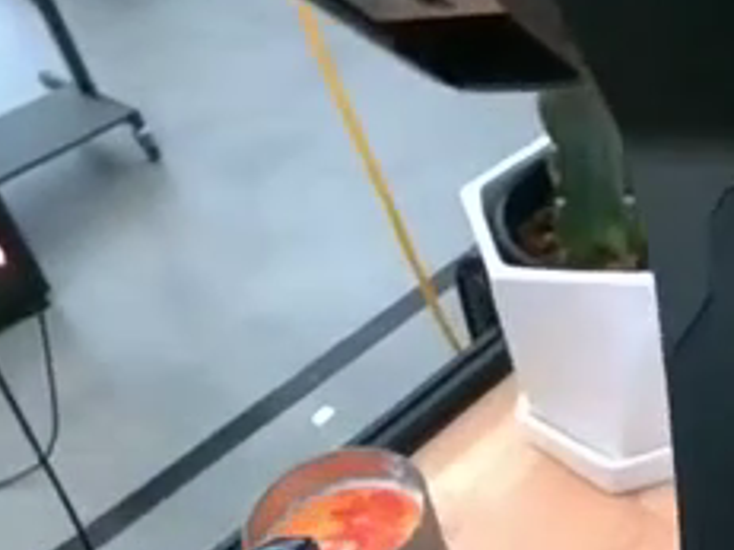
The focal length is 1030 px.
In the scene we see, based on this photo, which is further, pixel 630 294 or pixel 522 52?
pixel 630 294

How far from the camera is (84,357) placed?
240.5 centimetres

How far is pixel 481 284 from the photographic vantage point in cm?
64.1

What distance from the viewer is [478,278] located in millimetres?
646

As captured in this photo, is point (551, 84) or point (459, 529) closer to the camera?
point (551, 84)

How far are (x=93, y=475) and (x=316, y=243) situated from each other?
2.622ft

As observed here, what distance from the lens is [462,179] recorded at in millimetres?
2666

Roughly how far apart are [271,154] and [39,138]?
0.609m

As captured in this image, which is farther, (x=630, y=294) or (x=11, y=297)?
(x=11, y=297)

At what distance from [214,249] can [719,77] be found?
2.596 metres

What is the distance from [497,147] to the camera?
9.080ft

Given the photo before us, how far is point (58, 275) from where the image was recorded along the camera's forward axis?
2737 millimetres

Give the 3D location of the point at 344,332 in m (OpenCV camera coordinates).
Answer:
(-0.039, 0.123, 2.230)

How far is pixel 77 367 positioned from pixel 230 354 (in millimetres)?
347

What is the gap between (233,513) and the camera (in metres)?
1.847

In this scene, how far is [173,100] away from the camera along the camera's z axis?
3503 millimetres

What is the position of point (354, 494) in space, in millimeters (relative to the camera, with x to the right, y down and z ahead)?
(-5, 95, 448)

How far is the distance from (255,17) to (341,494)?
3720 mm

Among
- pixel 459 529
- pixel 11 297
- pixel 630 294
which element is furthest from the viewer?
pixel 11 297

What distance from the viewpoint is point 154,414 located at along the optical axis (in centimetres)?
215.6

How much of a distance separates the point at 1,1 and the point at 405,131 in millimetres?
1481

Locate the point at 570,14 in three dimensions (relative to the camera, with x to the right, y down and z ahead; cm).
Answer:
(2.1, -2.7, 10.8)

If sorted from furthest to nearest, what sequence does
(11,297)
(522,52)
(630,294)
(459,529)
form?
(11,297)
(459,529)
(630,294)
(522,52)
